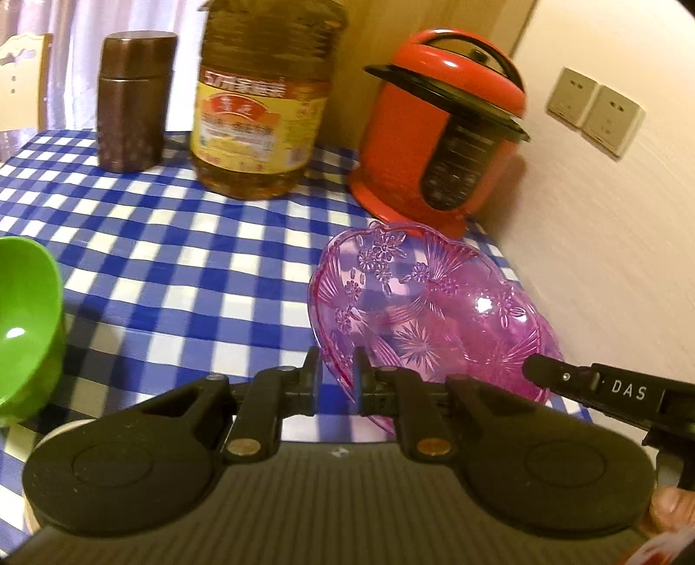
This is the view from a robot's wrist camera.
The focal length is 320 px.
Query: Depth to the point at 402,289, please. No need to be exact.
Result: 0.23 m
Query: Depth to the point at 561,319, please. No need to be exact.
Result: 0.38 m
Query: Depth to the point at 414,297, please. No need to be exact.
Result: 0.23 m
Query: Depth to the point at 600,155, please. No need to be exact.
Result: 0.32 m
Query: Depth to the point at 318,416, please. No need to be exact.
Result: 0.23 m
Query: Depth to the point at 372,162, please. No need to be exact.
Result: 0.42 m
